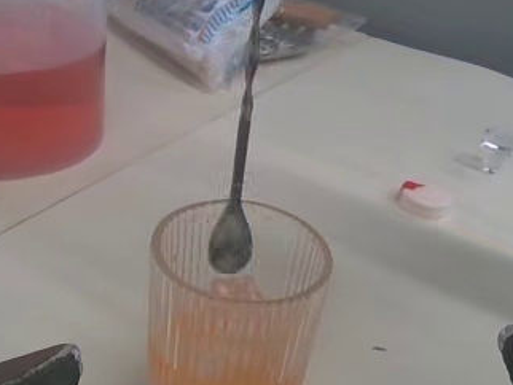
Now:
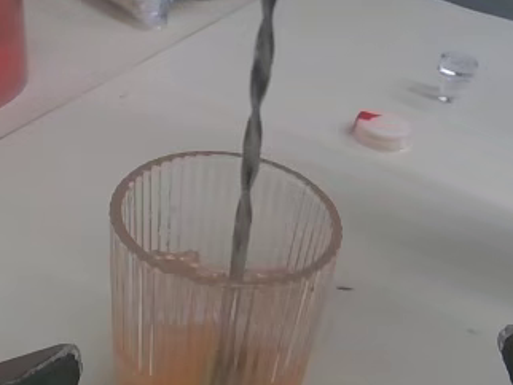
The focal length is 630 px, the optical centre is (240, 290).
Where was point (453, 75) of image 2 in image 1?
[496, 148]
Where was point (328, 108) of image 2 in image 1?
[376, 175]
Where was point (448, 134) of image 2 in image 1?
[488, 205]
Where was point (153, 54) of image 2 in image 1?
[217, 117]
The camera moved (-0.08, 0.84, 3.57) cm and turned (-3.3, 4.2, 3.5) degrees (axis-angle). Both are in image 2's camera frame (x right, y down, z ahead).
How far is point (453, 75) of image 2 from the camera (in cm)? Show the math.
Same point in image 1: (496, 148)
Lens distortion: small
Without the rotation = (496, 148) rotated by (3.3, -4.2, -3.5) degrees = (437, 100)
Shift in y = 100 − 75 = 25 px
Pixels from centre = 100 − 290 = -190 px
Depth = (focal length × move down − pixels from centre × move ahead) / shift = (630 × 0.84 − (-190) × 3.57) / 25 = (529.2 − (-678.3)) / 25 = 1207.5 / 25 = 48.3 cm
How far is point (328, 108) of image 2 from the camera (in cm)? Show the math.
Same point in image 1: (376, 175)
Lens distortion: small
Without the rotation = (376, 175) rotated by (3.3, -4.2, -3.5) degrees = (321, 132)
Shift in y = 132 − 108 = 24 px
Pixels from centre = 132 − 290 = -158 px
Depth = (focal length × move down − pixels from centre × move ahead) / shift = (630 × 0.84 − (-158) × 3.57) / 24 = (529.2 − (-564.06)) / 24 = 1093.26 / 24 = 45.6 cm
